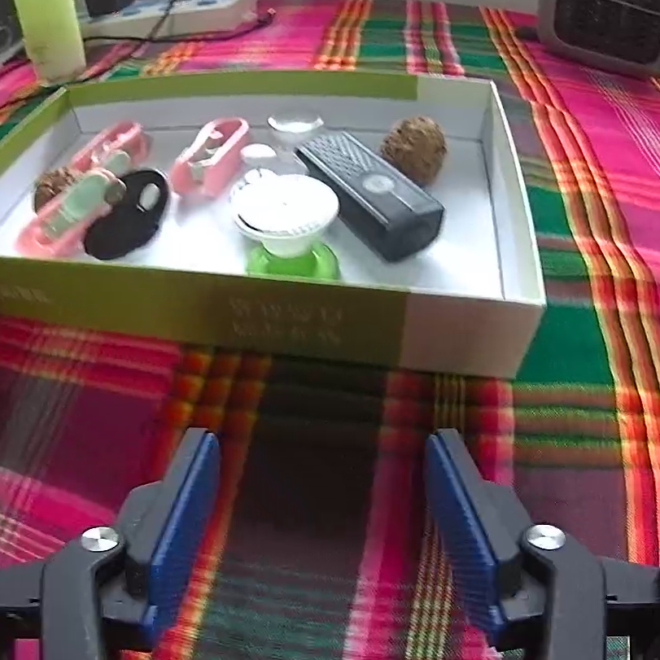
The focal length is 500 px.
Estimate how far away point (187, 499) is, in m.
0.09
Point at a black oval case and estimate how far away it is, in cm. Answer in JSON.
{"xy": [130, 218], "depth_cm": 18.2}
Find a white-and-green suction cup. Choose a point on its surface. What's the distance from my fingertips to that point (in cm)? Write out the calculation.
Where the fingertips would meet: pixel (320, 454), depth: about 12.9 cm
White-and-green suction cup: pixel (289, 226), depth: about 15.1 cm
Ahead = object depth - fingertip depth = 15.1 - 12.9 = 2.2 cm
Right of the fingertips: about -0.9 cm
Down from the fingertips: about -6.4 cm
Distance = sqrt(ahead^2 + right^2 + down^2) = sqrt(2.2^2 + (-0.9)^2 + (-6.4)^2) = 6.8 cm
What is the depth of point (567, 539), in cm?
7.3
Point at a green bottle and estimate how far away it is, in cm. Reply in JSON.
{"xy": [46, 2], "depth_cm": 30.2}
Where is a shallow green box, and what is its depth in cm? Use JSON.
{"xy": [175, 299], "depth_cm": 14.7}
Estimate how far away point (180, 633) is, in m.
0.10
